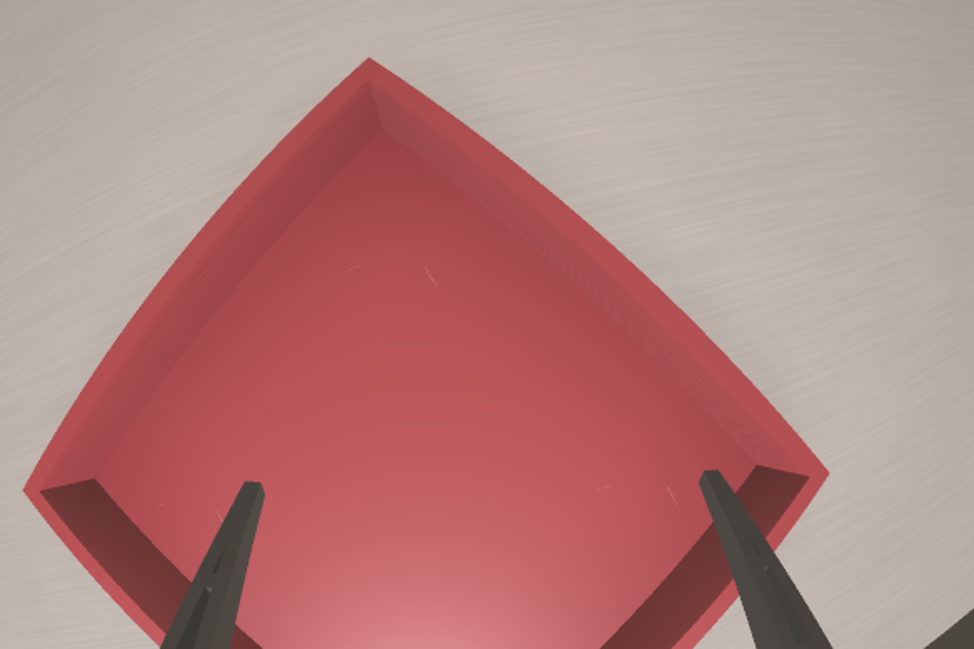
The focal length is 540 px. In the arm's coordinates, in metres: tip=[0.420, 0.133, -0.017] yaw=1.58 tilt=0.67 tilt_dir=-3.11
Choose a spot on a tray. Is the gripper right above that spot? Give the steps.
Tray: pixel (419, 454)
Where the gripper would land if lowered straight down: (481, 469)
Error right in the picture: about -0.018 m
Error up in the picture: about 0.004 m
Picture right, in the arm's axes = (cos(yaw), sin(yaw)) = (cos(1.58), sin(1.58)) = (-0.009, 1.000)
Picture up, in the arm's axes = (-sin(yaw), cos(yaw)) = (-1.000, -0.009)
Move = error right * picture right + error up * picture up = -0.018 * (-0.009, 1.000) + 0.004 * (-1.000, -0.009) = (-0.004, -0.018) m
Goal = tip + move = (0.420, 0.133) + (-0.004, -0.018) = (0.416, 0.115) m
Distance to move = sqrt((-0.004)^2 + (-0.018)^2) = 0.018 m
Lined up (within 0.02 m)? 0.018 < 0.02, so yes
